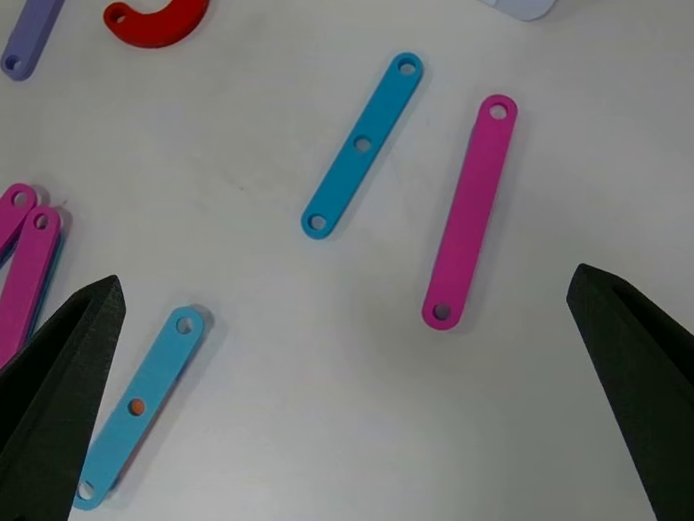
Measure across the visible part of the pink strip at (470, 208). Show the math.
True size ~ 13.3 cm
Edge pixels: (437, 329), (502, 95)
Size in the image = sqrt((502 - 437)**2 + (329 - 95)**2) = 243 px
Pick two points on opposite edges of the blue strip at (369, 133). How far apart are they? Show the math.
True size ~ 12.1 cm
Edge pixels: (309, 237), (416, 55)
Size in the image = sqrt((416 - 309)**2 + (237 - 55)**2) = 211 px
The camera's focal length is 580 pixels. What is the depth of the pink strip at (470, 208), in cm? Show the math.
Depth = focal length * true size / size in the image = 580 * 13.3 / 243 = 31.7 cm
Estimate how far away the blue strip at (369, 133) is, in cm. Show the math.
Depth = focal length * true size / size in the image = 580 * 12.1 / 211 = 33.3 cm
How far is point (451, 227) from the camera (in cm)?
30.6
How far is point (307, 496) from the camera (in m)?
0.30
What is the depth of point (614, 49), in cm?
32.4
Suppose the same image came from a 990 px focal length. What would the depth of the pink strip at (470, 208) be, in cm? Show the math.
Depth = focal length * true size / size in the image = 990 * 13.3 / 243 = 54.2 cm
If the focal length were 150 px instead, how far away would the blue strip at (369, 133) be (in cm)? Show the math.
Depth = focal length * true size / size in the image = 150 * 12.1 / 211 = 8.6 cm
